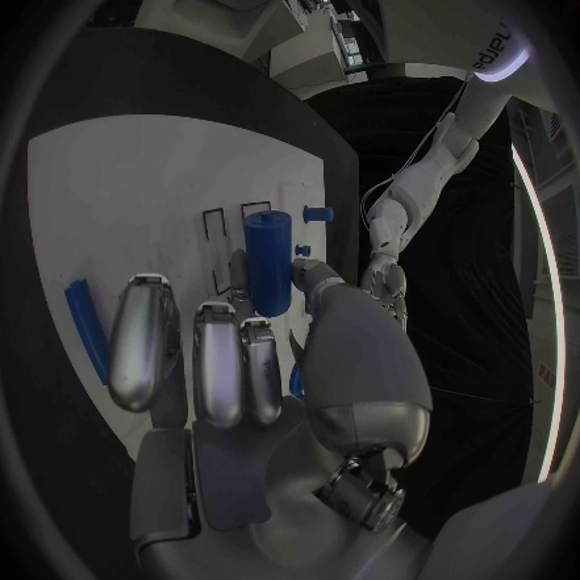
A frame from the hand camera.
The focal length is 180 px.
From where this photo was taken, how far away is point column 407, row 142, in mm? The z-distance from the camera to point column 407, row 142 is 895 mm.
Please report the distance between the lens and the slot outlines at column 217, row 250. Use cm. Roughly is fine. From the viewpoint of this photo, the slot outlines at column 217, row 250 is 13 cm away.
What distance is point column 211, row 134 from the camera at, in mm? Point column 211, row 134 sits 120 mm from the camera.
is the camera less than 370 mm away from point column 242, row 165 Yes
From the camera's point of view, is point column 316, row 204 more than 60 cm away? No
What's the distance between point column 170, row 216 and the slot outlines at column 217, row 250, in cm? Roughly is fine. Taking depth into account, point column 170, row 216 and the slot outlines at column 217, row 250 are 4 cm apart.
